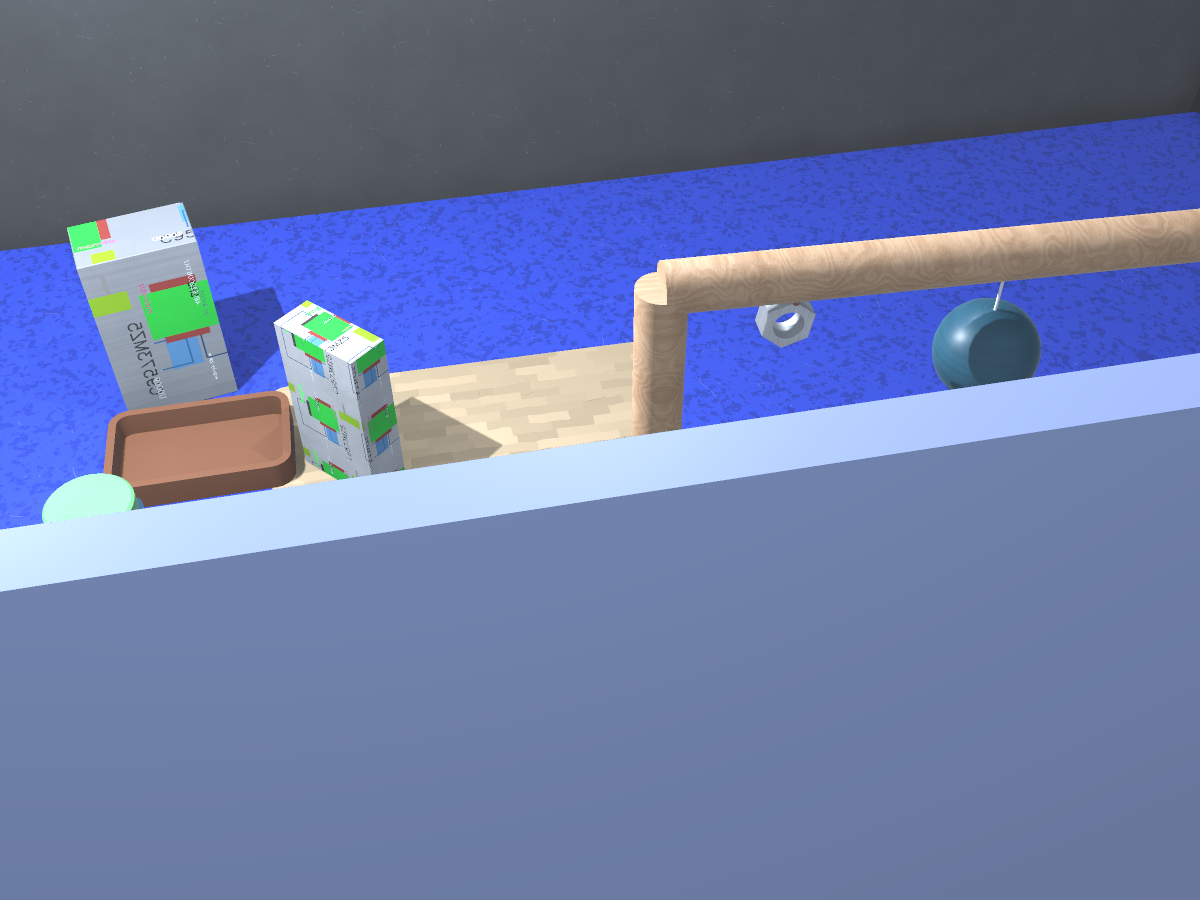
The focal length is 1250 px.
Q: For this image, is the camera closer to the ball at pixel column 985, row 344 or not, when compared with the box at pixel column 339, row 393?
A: Yes
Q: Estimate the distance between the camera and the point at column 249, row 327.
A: 49.3 inches
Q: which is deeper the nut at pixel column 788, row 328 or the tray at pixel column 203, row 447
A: The tray
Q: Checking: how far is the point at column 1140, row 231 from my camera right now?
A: 24.7 inches
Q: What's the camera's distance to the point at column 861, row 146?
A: 59.3 inches
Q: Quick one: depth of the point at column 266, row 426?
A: 45.0 inches
